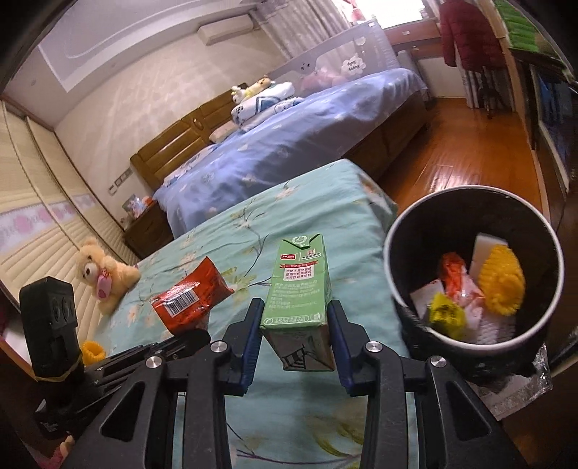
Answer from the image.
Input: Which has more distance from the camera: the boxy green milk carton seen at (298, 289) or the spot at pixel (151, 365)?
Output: The more distant is the boxy green milk carton seen at (298, 289).
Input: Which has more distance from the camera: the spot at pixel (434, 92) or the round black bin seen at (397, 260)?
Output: The more distant is the spot at pixel (434, 92).
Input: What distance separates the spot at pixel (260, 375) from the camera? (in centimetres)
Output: Roughly 16.5 cm from the viewpoint.
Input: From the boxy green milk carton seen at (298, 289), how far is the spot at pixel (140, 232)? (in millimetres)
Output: Somewhere around 2315 mm.
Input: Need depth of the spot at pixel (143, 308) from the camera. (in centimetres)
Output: Around 37.7 cm.
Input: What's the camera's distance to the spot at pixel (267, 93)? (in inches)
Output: About 58.7 in.
